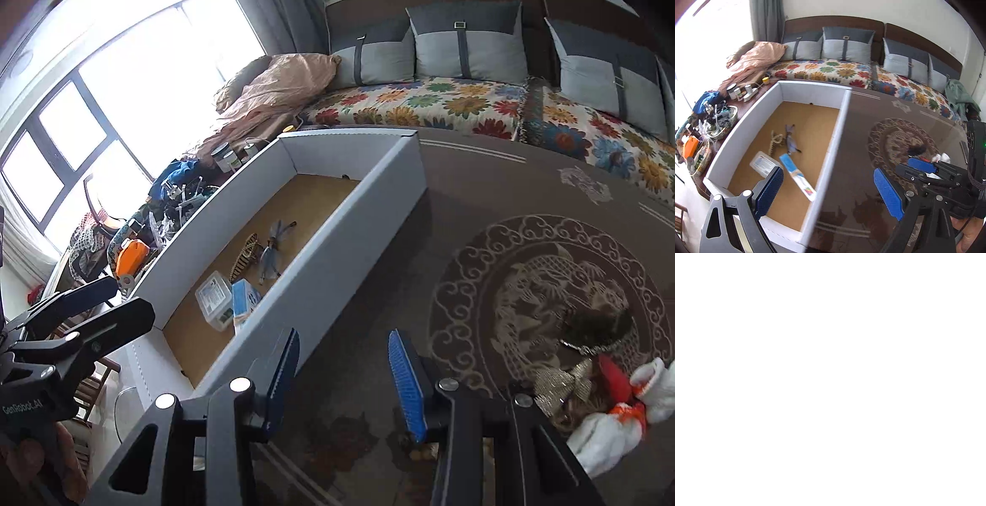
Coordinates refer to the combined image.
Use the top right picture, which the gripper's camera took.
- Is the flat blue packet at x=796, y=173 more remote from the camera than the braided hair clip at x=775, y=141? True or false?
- False
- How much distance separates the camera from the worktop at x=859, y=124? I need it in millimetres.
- Close to 442 millimetres.
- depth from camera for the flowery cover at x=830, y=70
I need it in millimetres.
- Depth: 939 millimetres.
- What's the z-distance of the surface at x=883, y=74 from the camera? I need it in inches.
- It's about 37.1 inches away.
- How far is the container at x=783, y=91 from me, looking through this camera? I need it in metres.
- 0.489 metres, roughly.
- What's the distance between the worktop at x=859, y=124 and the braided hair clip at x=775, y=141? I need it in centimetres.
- About 30.6 centimetres, straight-line.
